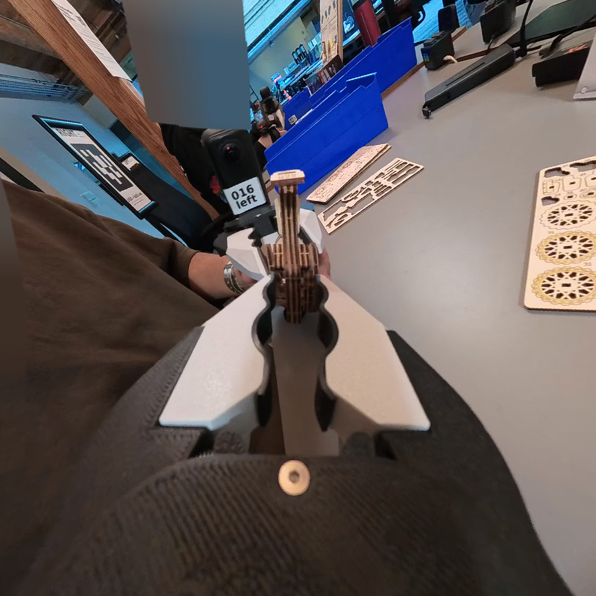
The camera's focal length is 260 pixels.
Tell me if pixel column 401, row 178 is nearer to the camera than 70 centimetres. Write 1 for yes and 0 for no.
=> 1
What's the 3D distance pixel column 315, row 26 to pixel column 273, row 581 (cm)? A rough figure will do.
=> 691 centimetres.
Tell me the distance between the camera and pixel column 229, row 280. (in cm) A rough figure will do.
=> 33 centimetres.
